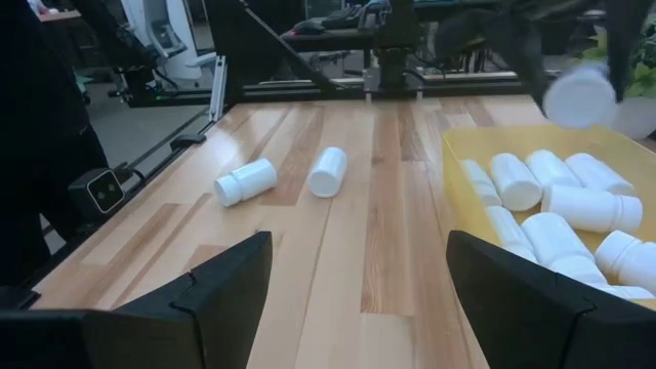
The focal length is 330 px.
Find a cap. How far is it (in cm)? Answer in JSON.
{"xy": [227, 185], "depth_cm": 39.3}
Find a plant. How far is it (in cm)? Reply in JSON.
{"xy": [641, 87], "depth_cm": 43.3}
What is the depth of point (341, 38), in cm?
71.1
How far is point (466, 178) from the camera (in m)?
0.32
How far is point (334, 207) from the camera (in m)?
0.40
